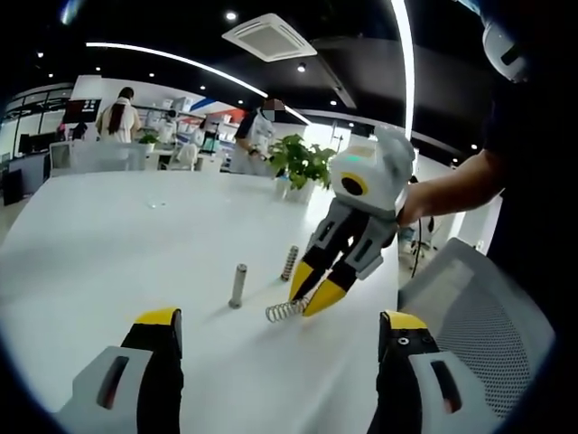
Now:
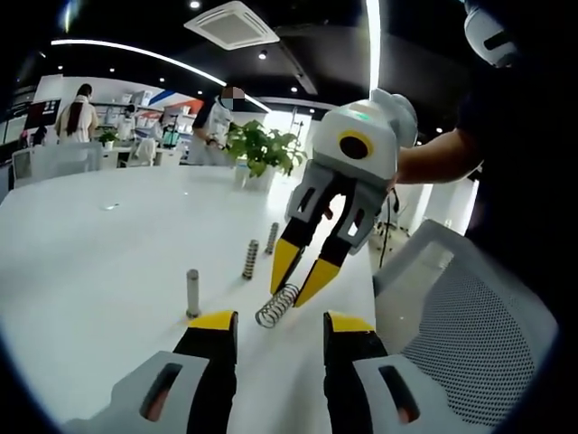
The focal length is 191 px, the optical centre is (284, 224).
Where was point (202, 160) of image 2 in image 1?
[244, 169]
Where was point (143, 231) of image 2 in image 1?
[189, 230]
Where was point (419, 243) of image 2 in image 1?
[442, 262]
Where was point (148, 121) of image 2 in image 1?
[189, 127]
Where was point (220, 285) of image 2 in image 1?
[260, 283]
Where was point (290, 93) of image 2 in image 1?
[329, 106]
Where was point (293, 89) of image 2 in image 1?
[333, 103]
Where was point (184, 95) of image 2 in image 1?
[225, 104]
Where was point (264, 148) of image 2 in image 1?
[305, 162]
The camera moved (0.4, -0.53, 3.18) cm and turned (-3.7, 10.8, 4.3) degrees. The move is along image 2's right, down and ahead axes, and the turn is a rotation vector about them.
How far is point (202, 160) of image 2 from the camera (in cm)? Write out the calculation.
Match in image 1: (244, 169)
Lens distortion: too large to triangulate
Depth ≈ 144.8 cm
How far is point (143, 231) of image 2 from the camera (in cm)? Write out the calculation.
Match in image 1: (189, 230)
Lens distortion: too large to triangulate
Depth ≈ 28.4 cm
